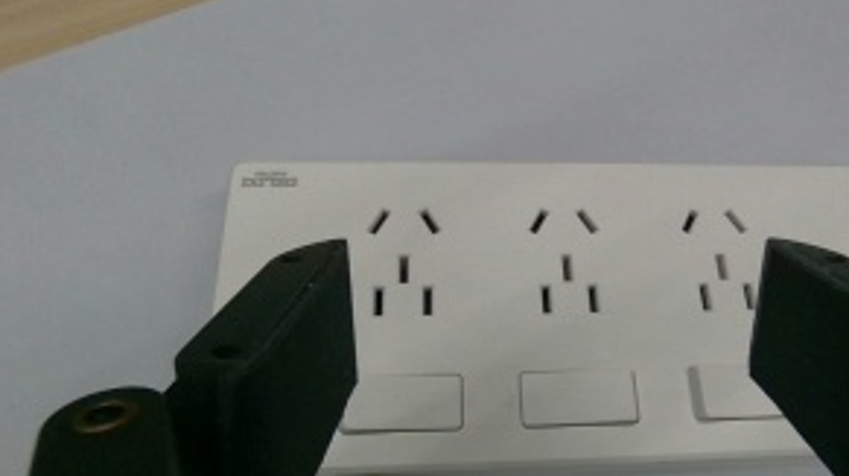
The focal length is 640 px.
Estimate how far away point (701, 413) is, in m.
0.159
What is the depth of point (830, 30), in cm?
25.0
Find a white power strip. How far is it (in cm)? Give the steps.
Pixel: (552, 278)
Edges: (602, 164), (602, 465)
Apparent span = 465 − 164 = 301 px
Physical span ≈ 8.5 cm
Depth = focal length × physical span ÷ apparent span = 640 × 8.5 ÷ 301 = 18.1 cm
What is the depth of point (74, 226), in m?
0.191
